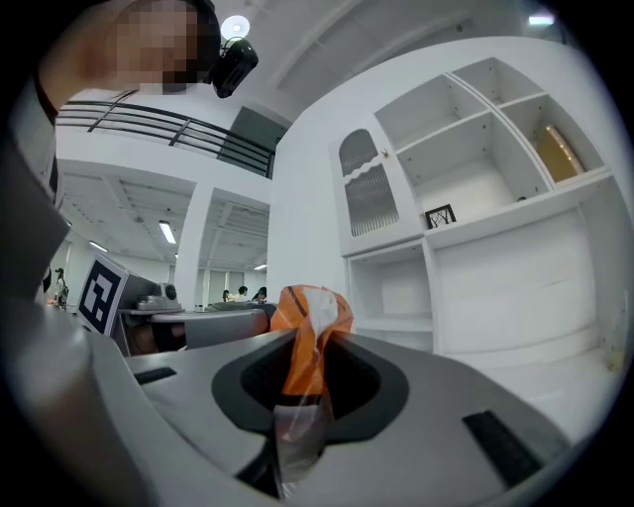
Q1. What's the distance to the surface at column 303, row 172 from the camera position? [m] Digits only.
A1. 1.44

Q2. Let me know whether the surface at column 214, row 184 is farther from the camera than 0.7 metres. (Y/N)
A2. Y

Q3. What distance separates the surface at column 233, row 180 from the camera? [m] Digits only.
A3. 1.69

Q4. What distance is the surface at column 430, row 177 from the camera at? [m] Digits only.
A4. 0.55

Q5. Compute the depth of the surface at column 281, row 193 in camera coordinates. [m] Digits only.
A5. 1.76

